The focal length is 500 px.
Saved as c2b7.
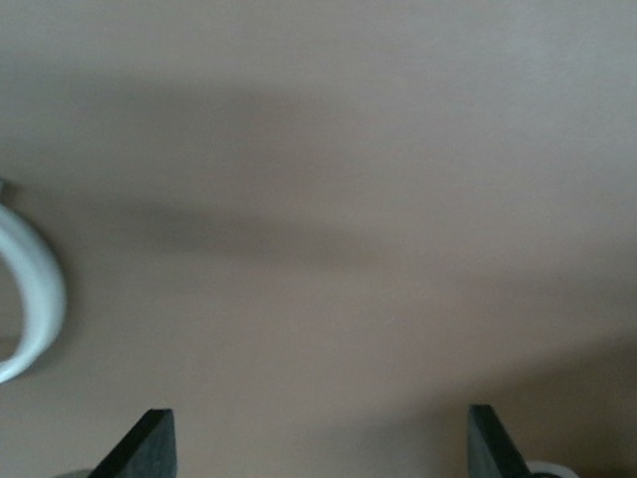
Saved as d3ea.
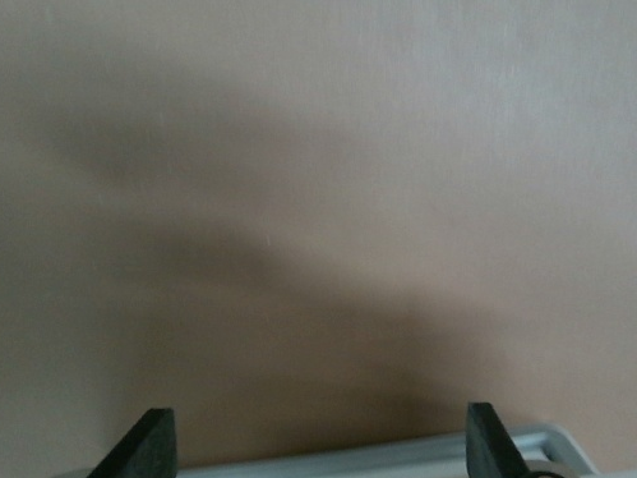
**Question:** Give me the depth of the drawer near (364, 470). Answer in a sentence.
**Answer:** The camera is separated from the drawer near (364, 470) by 28.0 cm.

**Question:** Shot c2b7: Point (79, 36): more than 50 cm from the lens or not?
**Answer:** no

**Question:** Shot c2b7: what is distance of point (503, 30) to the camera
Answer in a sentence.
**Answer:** The estimated depth of point (503, 30) from the camera is 31.2 cm.

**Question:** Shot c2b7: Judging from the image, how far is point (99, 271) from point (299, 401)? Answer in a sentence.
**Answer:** In the real scene, point (99, 271) and point (299, 401) are separated by 18.8 cm, point to point.

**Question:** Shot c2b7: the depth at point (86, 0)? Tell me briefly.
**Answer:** In camera coordinates, point (86, 0) has a depth of 32.0 cm.

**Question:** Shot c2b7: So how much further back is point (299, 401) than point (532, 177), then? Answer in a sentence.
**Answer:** The camera's distance to point (299, 401) is greater than its distance to point (532, 177) by 7.2 cm.

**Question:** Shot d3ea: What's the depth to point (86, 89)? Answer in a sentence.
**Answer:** The distance between the camera and point (86, 89) comes out to 23.3 cm.

